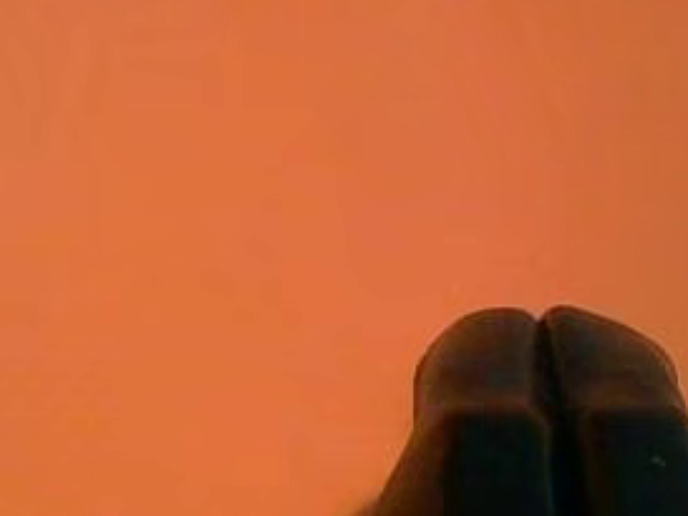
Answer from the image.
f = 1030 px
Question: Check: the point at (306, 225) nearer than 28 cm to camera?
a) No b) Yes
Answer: b) Yes

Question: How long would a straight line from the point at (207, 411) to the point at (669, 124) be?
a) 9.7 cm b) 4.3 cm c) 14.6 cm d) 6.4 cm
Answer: d) 6.4 cm

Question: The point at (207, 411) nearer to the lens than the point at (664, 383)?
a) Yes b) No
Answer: b) No

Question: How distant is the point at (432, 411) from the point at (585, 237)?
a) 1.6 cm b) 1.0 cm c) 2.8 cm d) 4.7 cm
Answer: d) 4.7 cm

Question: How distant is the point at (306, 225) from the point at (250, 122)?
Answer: 2.0 cm.

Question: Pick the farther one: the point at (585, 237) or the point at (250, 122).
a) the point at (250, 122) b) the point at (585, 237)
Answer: a) the point at (250, 122)

